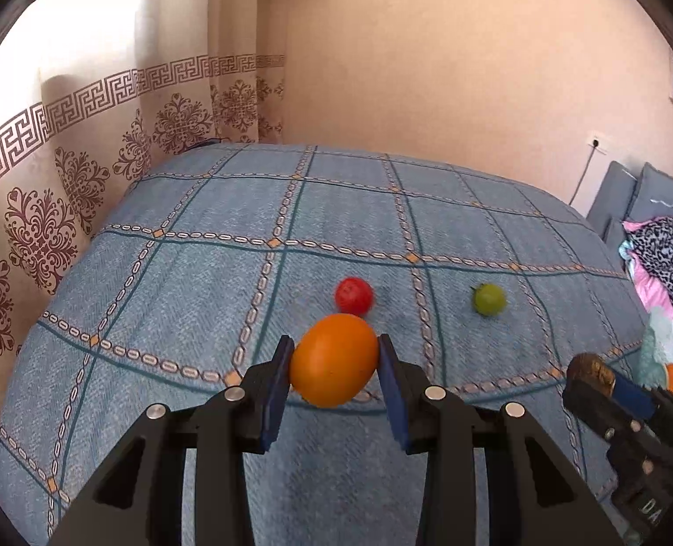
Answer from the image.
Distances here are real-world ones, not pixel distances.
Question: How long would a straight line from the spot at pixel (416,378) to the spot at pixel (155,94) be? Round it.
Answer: 0.57 m

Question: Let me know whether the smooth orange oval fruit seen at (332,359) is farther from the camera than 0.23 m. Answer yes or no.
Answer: no

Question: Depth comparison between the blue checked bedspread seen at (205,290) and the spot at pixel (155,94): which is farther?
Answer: the spot at pixel (155,94)

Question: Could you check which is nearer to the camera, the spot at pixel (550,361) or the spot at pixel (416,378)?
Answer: the spot at pixel (416,378)

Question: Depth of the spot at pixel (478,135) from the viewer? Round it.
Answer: 0.92 m

